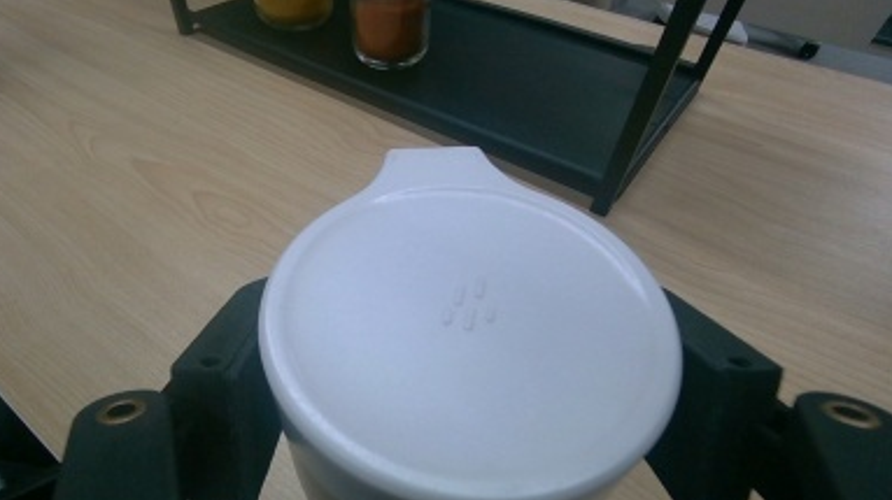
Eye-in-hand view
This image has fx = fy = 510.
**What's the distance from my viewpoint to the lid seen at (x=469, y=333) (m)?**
0.074 meters

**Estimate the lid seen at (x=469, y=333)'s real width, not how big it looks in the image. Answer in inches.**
2.4 inches

